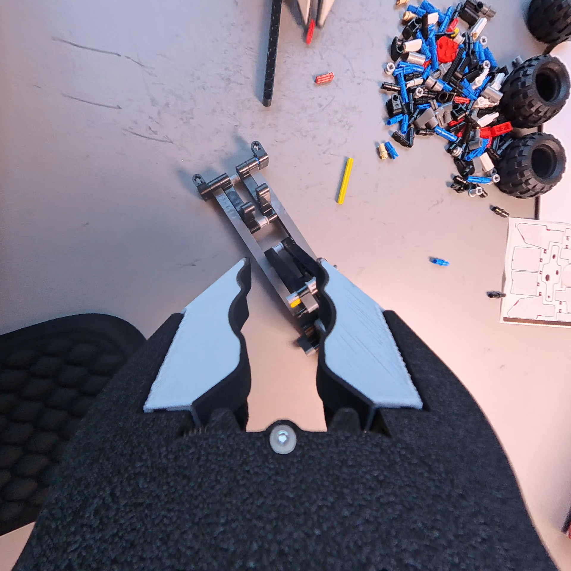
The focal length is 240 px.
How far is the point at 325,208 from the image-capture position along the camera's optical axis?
0.207 m

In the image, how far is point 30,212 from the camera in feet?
0.556

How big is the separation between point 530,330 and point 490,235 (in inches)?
4.39

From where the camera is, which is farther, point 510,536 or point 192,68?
point 192,68

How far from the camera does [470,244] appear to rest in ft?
0.766

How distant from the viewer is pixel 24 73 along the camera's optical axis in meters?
0.165

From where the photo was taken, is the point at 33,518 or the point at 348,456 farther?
the point at 33,518

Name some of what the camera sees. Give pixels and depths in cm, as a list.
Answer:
- dark cushion (46,386): 15.8 cm

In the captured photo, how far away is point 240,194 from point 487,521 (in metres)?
0.203

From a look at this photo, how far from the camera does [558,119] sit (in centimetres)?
23.9

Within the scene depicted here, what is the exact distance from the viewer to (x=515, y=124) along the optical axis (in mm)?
227

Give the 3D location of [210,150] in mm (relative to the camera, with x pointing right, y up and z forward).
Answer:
(-59, 107, 189)

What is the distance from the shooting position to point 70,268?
6.91 inches

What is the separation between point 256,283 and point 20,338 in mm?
161

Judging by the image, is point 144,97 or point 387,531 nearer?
point 387,531

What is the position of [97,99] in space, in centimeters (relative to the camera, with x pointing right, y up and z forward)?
(-13.6, 13.4, 17.3)

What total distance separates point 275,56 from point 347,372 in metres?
0.236

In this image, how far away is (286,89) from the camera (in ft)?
0.645
